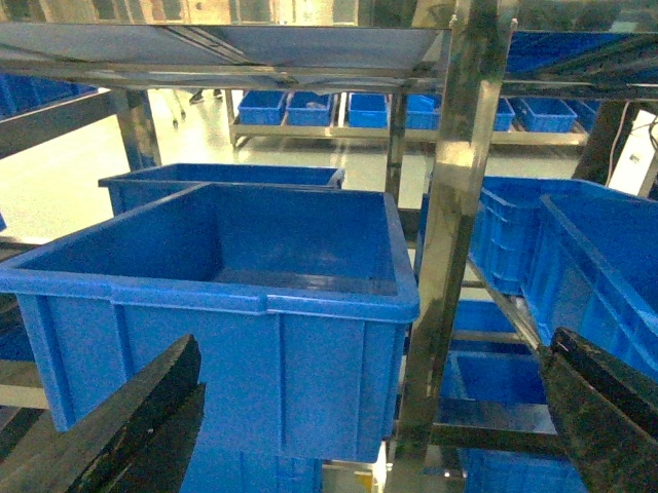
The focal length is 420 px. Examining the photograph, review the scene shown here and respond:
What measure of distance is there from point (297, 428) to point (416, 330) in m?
0.139

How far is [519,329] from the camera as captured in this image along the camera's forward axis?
66.7 cm

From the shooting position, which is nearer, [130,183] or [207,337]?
[207,337]

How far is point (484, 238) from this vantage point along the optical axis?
82.8cm

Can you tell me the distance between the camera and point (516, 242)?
0.708m

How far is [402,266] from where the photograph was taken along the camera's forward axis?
380mm

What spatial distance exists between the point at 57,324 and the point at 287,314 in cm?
20.5

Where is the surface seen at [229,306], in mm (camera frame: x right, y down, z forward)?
(-82, 38, 314)

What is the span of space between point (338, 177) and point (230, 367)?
2.209 ft

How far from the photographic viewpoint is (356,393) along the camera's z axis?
1.132ft

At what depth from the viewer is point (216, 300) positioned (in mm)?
314

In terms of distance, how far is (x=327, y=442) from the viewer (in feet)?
1.215

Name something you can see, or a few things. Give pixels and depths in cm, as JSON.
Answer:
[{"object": "big blue rectangular crate", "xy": [221, 309], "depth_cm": 31.6}]

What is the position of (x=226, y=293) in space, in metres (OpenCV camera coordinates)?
(-0.085, 0.028, 0.315)

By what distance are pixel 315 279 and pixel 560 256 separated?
0.416m

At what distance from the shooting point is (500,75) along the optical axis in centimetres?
27.6

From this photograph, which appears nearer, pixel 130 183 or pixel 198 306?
pixel 198 306
